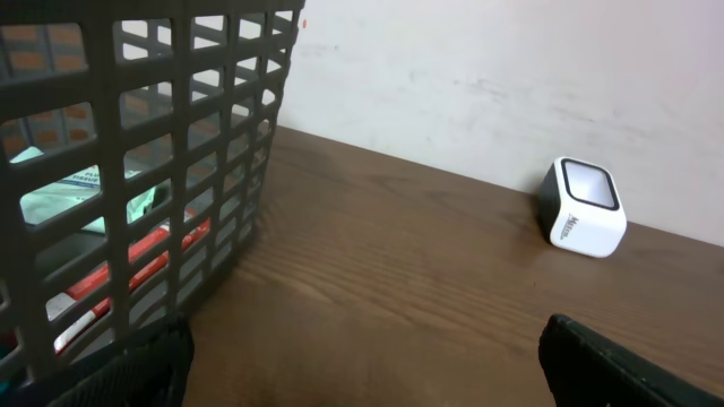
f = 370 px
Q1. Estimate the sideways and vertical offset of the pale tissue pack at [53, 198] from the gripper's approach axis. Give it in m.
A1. Left: 0.237 m, down: 0.046 m

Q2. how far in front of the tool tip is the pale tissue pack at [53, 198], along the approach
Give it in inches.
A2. 7.0 in

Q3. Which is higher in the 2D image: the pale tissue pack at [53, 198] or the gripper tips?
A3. The pale tissue pack at [53, 198]

